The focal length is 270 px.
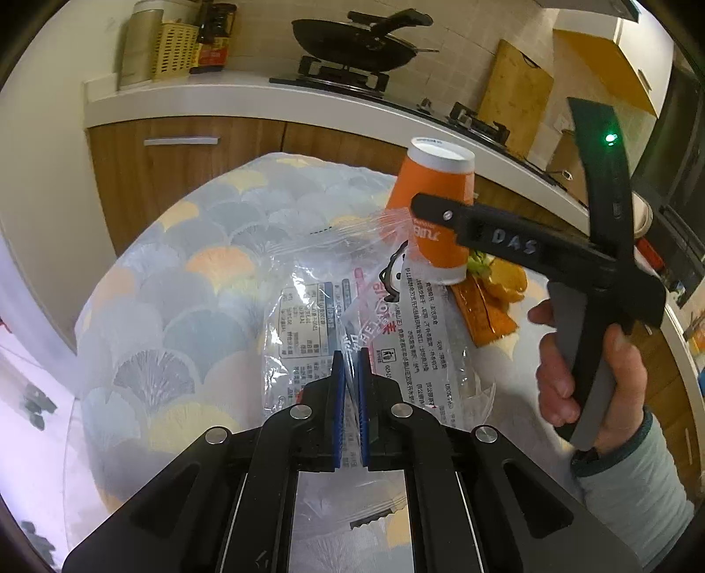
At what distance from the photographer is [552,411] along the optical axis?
0.135m

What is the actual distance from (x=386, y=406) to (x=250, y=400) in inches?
3.89

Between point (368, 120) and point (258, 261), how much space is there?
28.9 cm

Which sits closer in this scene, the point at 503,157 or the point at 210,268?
the point at 210,268

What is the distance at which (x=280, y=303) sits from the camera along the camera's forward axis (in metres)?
0.150

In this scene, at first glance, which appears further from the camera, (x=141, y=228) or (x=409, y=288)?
(x=141, y=228)

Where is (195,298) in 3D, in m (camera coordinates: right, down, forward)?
(-0.114, 0.004, 0.175)

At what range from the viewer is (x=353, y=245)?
0.175 meters

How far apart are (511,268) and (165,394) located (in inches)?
12.99

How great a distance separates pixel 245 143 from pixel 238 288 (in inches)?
11.86

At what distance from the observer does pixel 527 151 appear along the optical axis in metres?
0.865

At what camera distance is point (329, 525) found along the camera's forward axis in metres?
0.107

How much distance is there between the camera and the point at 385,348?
0.145 metres

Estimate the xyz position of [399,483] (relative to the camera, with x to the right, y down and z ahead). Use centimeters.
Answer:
(2.9, 11.5, 13.3)

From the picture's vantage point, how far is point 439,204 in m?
0.159

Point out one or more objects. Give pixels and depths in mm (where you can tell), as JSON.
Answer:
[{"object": "clear printed plastic bag", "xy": [353, 318]}, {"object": "orange paper cup", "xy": [438, 179], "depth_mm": 173}, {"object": "round table", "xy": [176, 273], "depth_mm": 181}]

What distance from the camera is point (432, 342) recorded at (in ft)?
0.499
